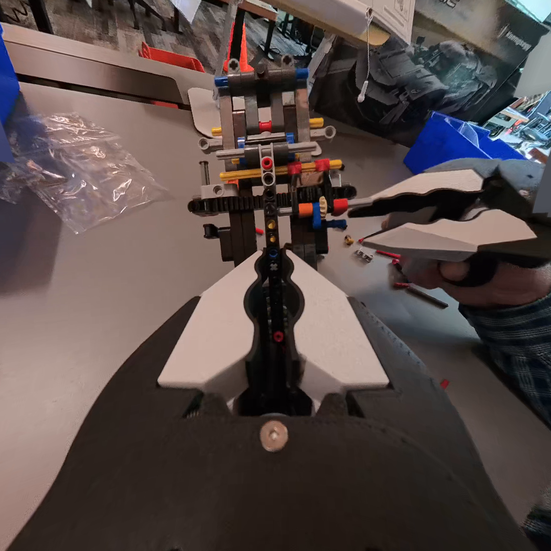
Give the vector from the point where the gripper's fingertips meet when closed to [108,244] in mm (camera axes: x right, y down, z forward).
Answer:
(-146, -11, 51)

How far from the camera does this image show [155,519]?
39 mm

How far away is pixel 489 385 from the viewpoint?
24.6 cm

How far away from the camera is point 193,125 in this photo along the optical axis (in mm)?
354

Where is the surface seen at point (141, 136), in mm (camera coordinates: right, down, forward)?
(-174, -180, 300)

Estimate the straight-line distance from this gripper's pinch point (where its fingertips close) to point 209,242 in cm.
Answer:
11.1

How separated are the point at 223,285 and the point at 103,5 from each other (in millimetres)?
4399

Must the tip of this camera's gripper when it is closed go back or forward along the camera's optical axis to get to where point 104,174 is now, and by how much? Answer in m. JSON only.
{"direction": "forward", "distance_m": 0.091}

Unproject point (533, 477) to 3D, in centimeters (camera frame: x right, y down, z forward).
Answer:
(22.5, 17.6, 20.2)

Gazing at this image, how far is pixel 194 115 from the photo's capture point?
0.363 metres

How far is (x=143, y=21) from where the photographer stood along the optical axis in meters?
2.707

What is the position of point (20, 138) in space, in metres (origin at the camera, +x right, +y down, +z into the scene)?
(-0.258, -0.139, 0.234)

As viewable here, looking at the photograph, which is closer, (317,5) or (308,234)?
(308,234)

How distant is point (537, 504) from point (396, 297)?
0.646 feet

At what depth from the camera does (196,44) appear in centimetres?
288.1

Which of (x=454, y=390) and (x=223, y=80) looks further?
(x=454, y=390)

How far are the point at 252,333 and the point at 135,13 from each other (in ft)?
13.487

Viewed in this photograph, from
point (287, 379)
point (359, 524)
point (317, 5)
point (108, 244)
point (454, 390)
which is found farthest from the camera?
point (317, 5)

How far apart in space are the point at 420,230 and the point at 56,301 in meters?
0.250

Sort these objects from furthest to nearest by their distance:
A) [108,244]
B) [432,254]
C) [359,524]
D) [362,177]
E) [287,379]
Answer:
[362,177] > [108,244] > [432,254] > [287,379] > [359,524]

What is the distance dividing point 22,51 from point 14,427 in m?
0.488

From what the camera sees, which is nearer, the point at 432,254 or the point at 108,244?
the point at 432,254

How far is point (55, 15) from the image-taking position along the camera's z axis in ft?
7.005

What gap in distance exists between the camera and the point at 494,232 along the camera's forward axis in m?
0.141

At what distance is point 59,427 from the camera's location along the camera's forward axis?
5.15 inches

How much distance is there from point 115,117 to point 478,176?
40.8cm

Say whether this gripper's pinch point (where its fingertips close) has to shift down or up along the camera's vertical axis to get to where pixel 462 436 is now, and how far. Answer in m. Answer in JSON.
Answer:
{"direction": "down", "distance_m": 0.052}
